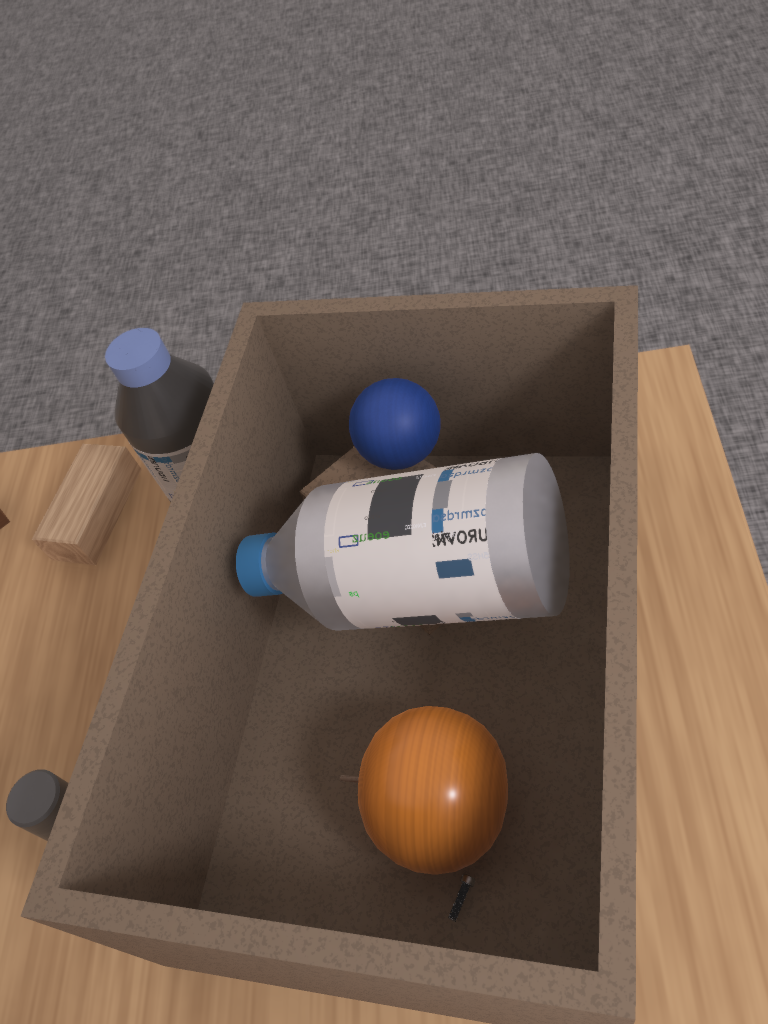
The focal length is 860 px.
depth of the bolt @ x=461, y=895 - 14.6 inches.
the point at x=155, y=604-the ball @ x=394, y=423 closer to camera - The point at x=155, y=604.
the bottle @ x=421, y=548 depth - 13.5 inches.
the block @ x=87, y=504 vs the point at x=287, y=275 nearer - The block @ x=87, y=504.
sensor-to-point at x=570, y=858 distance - 14.7 inches.
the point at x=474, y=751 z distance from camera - 13.7 inches.
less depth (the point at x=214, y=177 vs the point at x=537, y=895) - The point at x=537, y=895.
